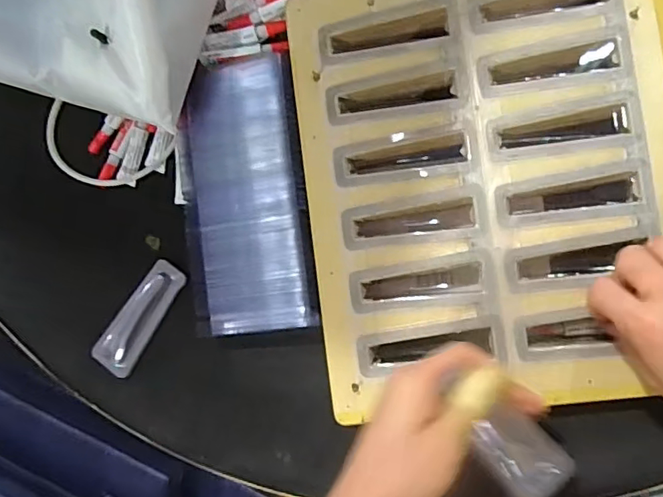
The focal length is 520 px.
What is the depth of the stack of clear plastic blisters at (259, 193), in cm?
44.1
